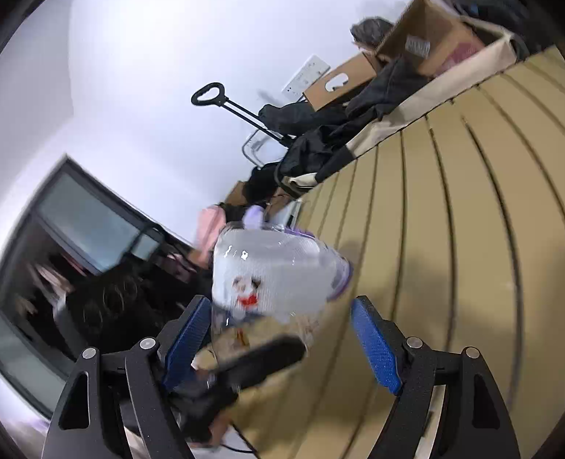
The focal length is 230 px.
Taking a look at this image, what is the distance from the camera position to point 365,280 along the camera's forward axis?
0.230m

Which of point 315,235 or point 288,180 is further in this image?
point 288,180

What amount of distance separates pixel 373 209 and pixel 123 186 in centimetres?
205.6

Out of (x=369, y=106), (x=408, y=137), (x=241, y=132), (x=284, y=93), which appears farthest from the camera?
(x=241, y=132)

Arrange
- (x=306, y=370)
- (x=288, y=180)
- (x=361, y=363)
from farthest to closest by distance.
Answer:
(x=288, y=180)
(x=306, y=370)
(x=361, y=363)

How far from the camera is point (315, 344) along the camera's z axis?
233 millimetres

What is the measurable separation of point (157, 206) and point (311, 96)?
163.0 cm

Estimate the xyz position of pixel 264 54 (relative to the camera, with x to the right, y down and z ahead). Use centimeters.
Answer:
(-7.5, -74.1, 73.2)

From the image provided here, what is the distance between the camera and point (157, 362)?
0.060m

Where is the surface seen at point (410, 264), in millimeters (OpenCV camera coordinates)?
(122, 33, 188)

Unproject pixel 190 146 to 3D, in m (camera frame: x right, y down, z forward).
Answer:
(-0.582, -0.531, 1.273)

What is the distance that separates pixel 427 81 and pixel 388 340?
42.8 cm

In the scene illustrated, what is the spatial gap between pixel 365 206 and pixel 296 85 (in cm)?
78.9

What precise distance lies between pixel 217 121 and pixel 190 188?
0.639 metres

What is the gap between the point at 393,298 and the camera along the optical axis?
0.183m

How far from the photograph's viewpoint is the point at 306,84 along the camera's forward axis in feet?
2.660

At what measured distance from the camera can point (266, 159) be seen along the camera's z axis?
48.86 inches

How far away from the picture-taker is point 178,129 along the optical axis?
1.177 meters

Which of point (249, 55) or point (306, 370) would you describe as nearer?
point (306, 370)

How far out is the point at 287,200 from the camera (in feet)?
2.422

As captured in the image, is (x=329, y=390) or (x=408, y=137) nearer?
(x=329, y=390)

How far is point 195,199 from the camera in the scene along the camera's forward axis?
1608 mm

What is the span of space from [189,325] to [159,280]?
1.127 metres
